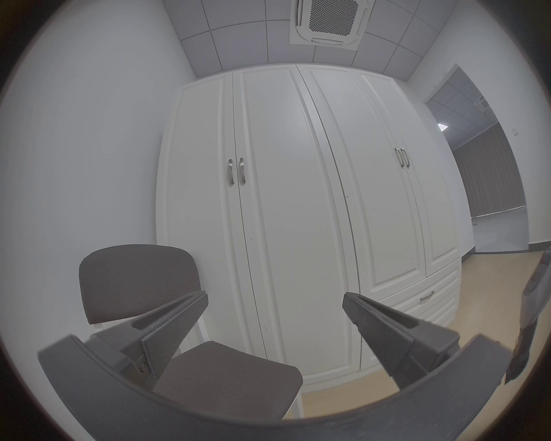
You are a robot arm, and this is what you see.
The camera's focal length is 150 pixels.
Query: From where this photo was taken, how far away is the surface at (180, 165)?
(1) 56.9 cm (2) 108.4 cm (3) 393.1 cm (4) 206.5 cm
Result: (1) 56.9 cm
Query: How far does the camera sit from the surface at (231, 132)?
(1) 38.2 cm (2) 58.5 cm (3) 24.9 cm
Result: (2) 58.5 cm
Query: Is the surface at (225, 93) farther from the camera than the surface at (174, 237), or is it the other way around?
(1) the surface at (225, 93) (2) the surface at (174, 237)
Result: (1) the surface at (225, 93)
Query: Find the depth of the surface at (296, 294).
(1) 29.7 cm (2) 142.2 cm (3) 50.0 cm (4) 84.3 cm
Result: (3) 50.0 cm
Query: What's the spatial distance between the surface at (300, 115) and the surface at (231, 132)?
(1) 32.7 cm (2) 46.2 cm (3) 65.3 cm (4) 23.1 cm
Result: (1) 32.7 cm
